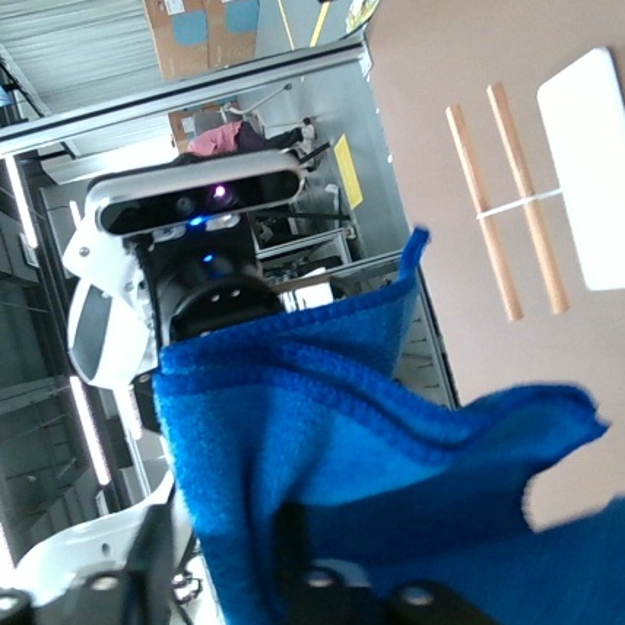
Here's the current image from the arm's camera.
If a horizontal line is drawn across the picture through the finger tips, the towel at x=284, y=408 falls above it.
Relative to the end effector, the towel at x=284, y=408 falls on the right.
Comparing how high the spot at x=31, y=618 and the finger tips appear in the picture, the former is lower.
